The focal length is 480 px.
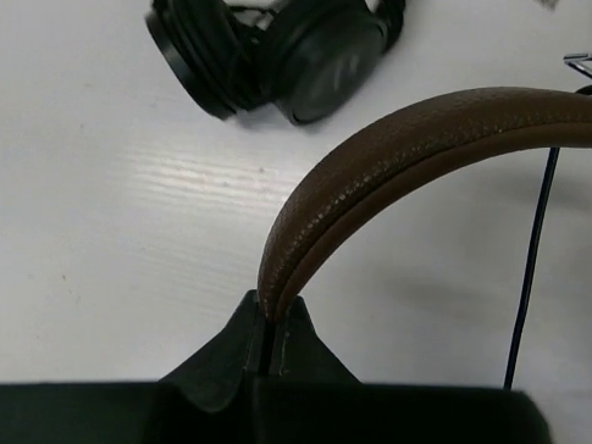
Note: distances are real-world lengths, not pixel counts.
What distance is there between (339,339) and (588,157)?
0.172 meters

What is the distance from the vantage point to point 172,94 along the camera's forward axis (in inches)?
11.71

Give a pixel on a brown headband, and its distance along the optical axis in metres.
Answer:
[430, 136], 0.101 metres

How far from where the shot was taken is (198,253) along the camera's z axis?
29.6 centimetres

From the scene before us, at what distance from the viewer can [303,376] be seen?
8.1 cm

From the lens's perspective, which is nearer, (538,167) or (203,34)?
(203,34)

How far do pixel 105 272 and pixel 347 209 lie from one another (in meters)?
0.243

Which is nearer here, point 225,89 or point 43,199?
point 225,89

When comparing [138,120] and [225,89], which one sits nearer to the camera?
[225,89]

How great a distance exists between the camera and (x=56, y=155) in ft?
1.014

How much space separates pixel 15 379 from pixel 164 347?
11.1cm

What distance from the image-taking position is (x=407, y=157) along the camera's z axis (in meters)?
0.100

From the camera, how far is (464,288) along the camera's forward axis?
27.3 cm

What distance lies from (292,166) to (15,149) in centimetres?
18.4

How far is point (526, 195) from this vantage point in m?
0.268

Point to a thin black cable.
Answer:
(530, 270)

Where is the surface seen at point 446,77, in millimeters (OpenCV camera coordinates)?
(84, -81, 274)

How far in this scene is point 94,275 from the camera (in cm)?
30.7

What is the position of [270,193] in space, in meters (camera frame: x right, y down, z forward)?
(-0.015, -0.017, 0.289)
